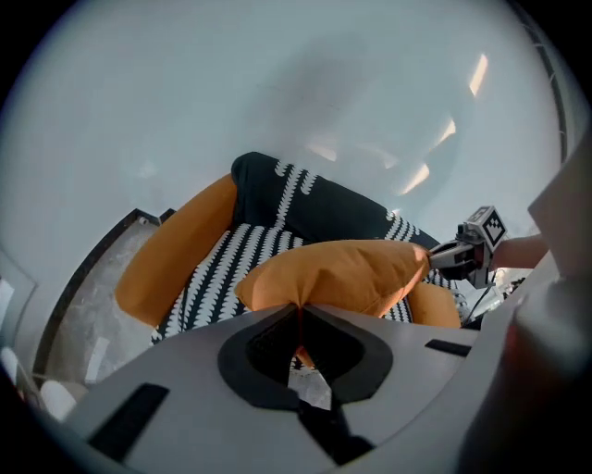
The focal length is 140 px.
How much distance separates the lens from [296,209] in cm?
62.8

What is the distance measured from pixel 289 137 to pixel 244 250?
502 mm

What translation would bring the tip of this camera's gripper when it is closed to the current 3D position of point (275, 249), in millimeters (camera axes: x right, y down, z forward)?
(-105, -3, 468)

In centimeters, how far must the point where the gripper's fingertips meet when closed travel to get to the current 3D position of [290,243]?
53.9

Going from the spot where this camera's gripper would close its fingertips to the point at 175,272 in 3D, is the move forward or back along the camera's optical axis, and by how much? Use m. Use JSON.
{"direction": "forward", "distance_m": 0.182}

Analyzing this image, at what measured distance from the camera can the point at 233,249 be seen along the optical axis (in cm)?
50.5

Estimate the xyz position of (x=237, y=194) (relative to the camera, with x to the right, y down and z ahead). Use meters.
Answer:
(-0.265, -0.185, 0.562)

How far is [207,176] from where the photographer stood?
622 millimetres

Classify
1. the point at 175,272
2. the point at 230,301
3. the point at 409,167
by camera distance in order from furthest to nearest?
the point at 409,167, the point at 230,301, the point at 175,272

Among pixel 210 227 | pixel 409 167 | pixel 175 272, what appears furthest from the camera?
pixel 409 167

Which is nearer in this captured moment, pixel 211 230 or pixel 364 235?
pixel 211 230

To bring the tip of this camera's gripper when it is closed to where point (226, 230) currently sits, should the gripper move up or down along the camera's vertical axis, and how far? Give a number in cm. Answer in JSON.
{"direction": "up", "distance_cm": 8.6}

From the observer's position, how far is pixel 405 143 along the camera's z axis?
0.460 meters

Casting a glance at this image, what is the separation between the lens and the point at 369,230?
685 mm

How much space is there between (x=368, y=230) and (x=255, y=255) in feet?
1.856

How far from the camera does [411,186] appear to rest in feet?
1.921

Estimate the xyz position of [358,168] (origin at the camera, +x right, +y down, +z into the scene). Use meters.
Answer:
(0.275, -0.319, 0.572)

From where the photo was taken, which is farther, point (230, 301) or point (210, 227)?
point (210, 227)

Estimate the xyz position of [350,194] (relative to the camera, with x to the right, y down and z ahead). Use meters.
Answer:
(0.246, -0.204, 0.627)

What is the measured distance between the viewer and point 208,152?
0.546m

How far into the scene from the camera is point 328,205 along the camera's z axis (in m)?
0.625

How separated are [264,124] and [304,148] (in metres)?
0.202

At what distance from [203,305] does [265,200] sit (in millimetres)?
469

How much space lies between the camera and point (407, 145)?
463mm

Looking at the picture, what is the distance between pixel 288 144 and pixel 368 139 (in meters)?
0.346

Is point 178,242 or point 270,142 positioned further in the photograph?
point 270,142

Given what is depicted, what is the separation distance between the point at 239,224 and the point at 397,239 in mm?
858
